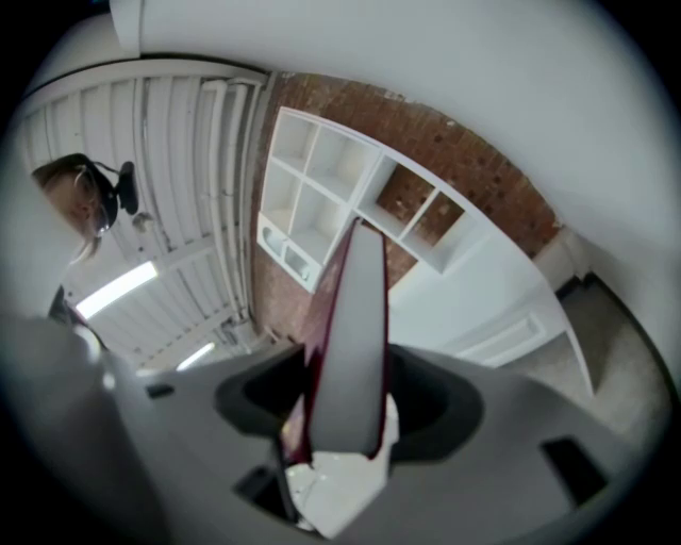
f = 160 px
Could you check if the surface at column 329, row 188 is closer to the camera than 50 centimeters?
no
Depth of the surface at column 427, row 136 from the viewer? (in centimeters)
~62.7 centimeters
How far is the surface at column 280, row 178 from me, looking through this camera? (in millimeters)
~1001 millimeters
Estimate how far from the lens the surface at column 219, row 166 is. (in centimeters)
~119.2 centimeters
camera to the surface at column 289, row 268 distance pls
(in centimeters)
~118.6 centimeters
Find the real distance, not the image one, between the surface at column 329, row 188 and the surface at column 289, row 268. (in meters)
~0.687 meters
